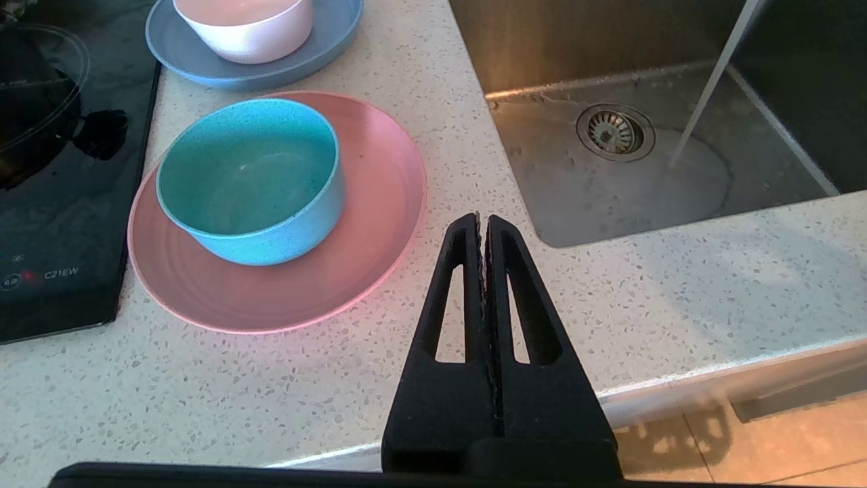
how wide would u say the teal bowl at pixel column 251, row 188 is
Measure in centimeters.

11.5 centimeters

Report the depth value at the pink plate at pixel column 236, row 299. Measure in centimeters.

29.3 centimeters

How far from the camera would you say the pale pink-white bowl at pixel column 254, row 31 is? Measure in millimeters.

368 millimeters

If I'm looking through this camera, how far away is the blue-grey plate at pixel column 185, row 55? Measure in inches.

15.5 inches

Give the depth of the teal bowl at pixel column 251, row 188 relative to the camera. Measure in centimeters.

32.6 centimeters

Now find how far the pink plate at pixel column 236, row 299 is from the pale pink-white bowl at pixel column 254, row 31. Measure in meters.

0.230 meters

